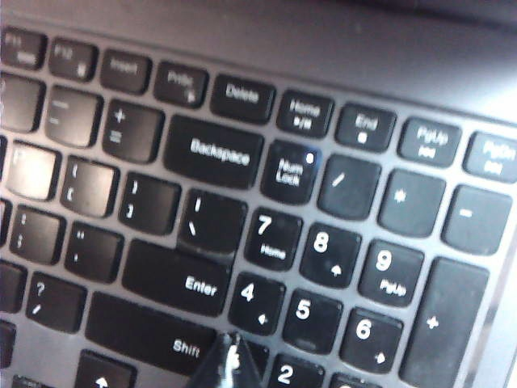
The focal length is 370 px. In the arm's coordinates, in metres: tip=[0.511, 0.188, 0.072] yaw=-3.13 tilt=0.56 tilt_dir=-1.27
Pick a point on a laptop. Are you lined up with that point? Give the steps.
Laptop: pixel (286, 174)
Spot straight below the gripper: (236, 325)
Error right in the picture ≈ 0.014 m
Error up in the picture ≈ 0.043 m
Picture right, in the arm's axes = (cos(yaw), sin(yaw)) = (cos(-3.13), sin(-3.13)) = (-1.000, -0.012)
Picture up, in the arm's axes = (-sin(yaw), cos(yaw)) = (0.012, -1.000)
Move = error right × picture right + error up × picture up = 0.014 × (-1.000, -0.012) + 0.043 × (0.012, -1.000) = (-0.013, -0.043) m
Target = tip + move = (0.511, 0.188) + (-0.013, -0.043) = (0.498, 0.145) m
Length of the move = √((-0.013)² + (-0.043)²) = 0.045 m
Lined up (within 0.02 m)? 0.045 ≥ 0.02, so no
